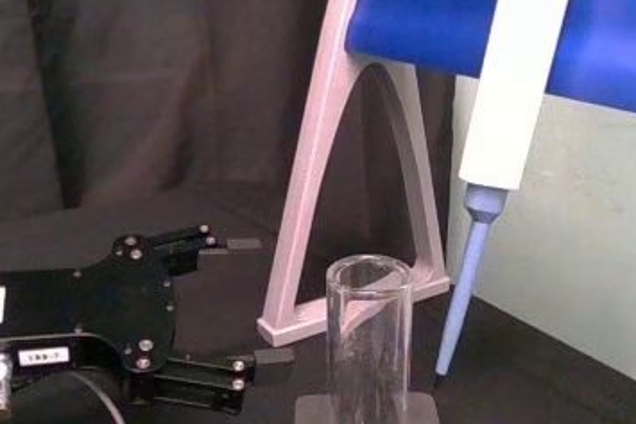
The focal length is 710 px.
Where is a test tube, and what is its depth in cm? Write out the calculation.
Position in the image: (360, 276)
Opposite edges: (332, 407), (405, 406)
Span in the image = sqrt((405 - 332)^2 + (407 - 406)^2) = 73 px
Real span ≈ 1.5 cm
Depth = focal length * real span / span in the image = 710 * 1.5 / 73 = 14.6 cm
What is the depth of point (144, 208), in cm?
75.4
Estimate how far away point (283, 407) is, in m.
0.446
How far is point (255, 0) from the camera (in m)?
0.793
